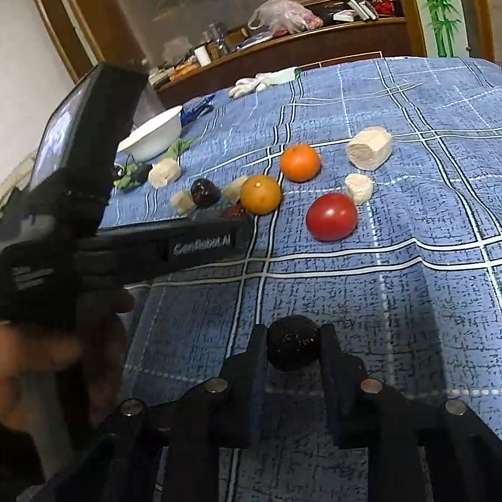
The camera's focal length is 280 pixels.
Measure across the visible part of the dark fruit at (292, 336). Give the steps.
Physical size ≈ 2.4 cm
Edge pixels: (292, 315), (293, 370)
Size in the image = sqrt((293 - 292)^2 + (370 - 315)^2) = 55 px
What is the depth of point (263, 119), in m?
0.368
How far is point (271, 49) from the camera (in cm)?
70.4
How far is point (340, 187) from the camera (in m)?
0.216
